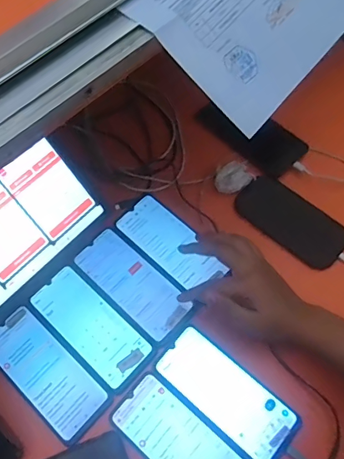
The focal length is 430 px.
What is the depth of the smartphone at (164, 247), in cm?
58.3
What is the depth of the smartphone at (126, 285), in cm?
56.3
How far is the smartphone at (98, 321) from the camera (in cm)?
53.5
